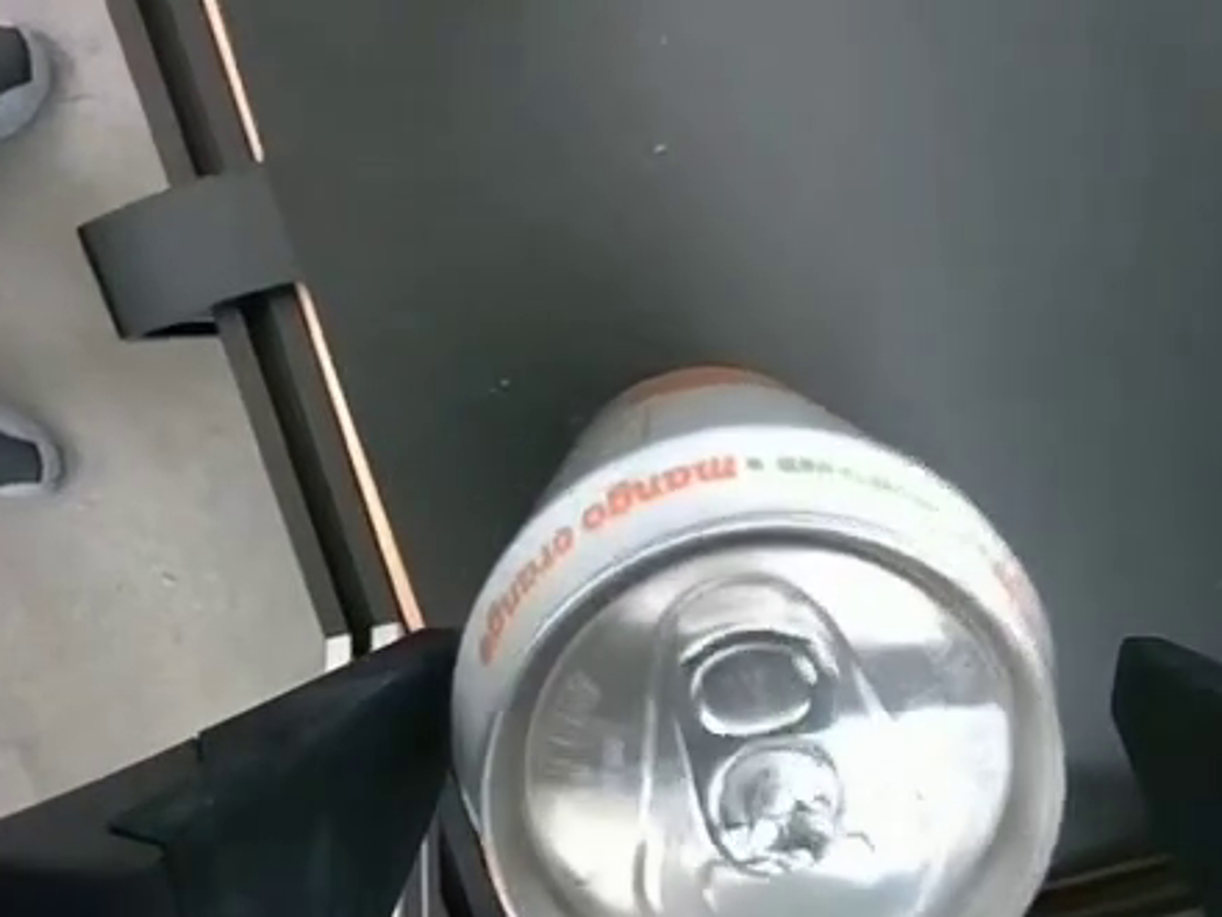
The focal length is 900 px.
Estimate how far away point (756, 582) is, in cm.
8.1
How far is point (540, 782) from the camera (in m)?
0.09
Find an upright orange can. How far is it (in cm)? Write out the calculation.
Pixel: (754, 729)
Edges: (456, 683), (1051, 683)
Apparent span = 1051 - 456 = 595 px
Real span ≈ 5.8 cm
Depth = focal length × real span / apparent span = 900 × 5.8 / 595 = 8.8 cm
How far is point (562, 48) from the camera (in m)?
0.19
